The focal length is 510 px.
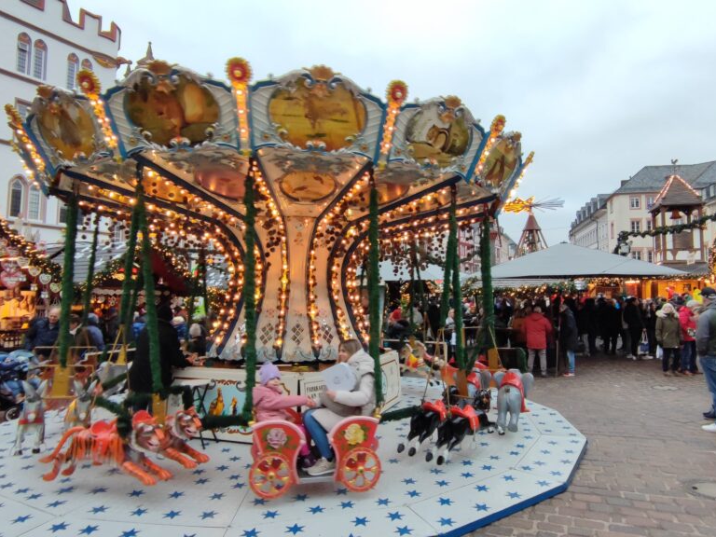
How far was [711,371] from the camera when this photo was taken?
650cm

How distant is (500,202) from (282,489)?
505cm

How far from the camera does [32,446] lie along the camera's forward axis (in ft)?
21.0

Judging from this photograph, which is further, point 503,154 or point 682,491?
point 503,154

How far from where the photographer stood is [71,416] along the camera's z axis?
627cm

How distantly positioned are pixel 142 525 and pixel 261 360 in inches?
146

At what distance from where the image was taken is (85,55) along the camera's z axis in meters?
28.0

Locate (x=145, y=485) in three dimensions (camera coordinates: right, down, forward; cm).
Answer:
(-198, 203, 487)

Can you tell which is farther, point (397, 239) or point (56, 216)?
point (56, 216)

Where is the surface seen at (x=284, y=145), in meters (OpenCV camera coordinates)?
(-0.73, -1.24, 5.19)

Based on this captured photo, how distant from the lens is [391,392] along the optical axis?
25.8 ft

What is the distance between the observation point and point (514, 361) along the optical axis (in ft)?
36.6

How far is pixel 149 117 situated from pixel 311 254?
3.72m

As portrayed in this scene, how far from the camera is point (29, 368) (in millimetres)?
6841

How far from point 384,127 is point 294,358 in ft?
13.5

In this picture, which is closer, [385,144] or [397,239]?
[385,144]

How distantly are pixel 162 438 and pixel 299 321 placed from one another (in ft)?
11.5

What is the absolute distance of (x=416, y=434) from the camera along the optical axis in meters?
5.66

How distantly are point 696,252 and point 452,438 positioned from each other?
3357 cm

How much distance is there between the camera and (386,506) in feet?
14.4

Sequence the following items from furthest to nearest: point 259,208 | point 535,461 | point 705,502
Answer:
point 259,208
point 535,461
point 705,502

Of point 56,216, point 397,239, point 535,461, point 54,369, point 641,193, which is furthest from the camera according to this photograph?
point 641,193

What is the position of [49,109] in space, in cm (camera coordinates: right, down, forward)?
(-324, -168, 554)
